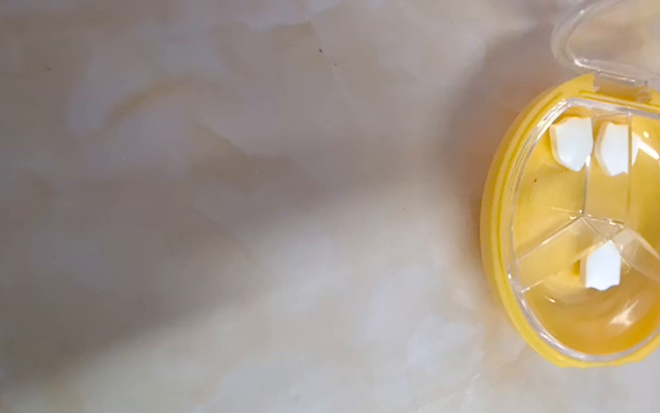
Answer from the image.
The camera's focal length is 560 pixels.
* **closer one (pixel (x=147, y=191), pixel (x=657, y=63)):** Pixel (x=147, y=191).
* **depth at pixel (x=362, y=22):** 13 centimetres.
* **d(pixel (x=147, y=191), pixel (x=309, y=157)):** 3 centimetres.
* **viewer distance to pixel (x=309, y=157):** 13 centimetres.
* **direct distance pixel (x=71, y=297)–pixel (x=362, y=22):** 8 centimetres.
* **camera-to-pixel (x=303, y=138) distance:** 13 centimetres.
* **pixel (x=377, y=105) ↔ pixel (x=303, y=138) distance:** 2 centimetres.
